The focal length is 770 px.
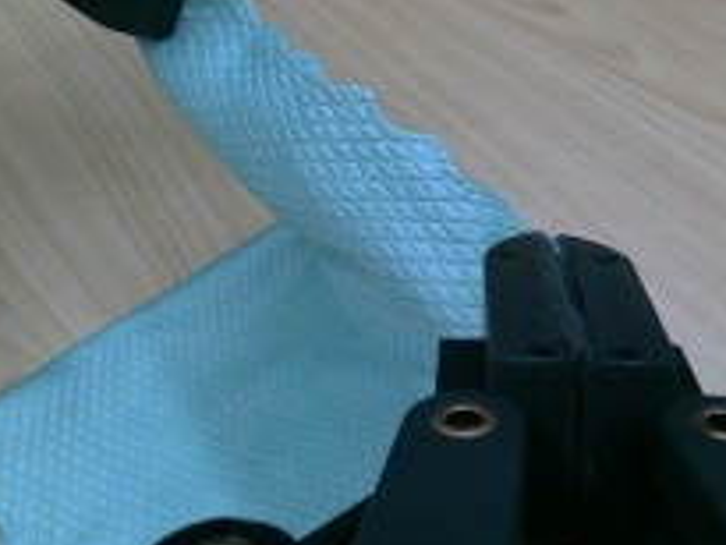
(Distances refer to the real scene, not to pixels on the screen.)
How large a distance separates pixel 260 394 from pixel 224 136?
76 millimetres

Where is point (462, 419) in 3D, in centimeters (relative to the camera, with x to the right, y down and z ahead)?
(0.9, 1.4, 7.2)

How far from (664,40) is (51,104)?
0.738 feet

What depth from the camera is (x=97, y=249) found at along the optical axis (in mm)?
249

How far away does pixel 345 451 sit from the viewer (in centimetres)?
19.1

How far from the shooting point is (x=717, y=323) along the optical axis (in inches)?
7.71

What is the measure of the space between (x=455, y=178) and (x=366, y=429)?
0.086 metres

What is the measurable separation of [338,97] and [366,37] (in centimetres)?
16.4

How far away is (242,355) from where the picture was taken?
0.214 m

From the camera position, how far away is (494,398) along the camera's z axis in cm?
7.2

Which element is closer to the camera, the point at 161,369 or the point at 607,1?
the point at 161,369

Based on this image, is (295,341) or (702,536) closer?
(702,536)

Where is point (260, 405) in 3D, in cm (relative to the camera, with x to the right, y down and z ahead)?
(-2.5, 3.4, 20.4)

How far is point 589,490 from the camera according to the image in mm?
75

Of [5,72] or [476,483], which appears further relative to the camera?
[5,72]

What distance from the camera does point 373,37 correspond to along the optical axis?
298 mm

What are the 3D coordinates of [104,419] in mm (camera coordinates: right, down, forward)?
(-64, 37, 207)

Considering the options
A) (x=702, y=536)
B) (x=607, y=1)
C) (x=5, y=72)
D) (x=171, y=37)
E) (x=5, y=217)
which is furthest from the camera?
(x=5, y=72)

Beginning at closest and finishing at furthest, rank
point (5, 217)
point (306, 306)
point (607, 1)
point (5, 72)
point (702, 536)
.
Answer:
point (702, 536), point (306, 306), point (5, 217), point (607, 1), point (5, 72)

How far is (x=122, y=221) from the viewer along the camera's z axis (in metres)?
0.255

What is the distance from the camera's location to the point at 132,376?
0.701 feet
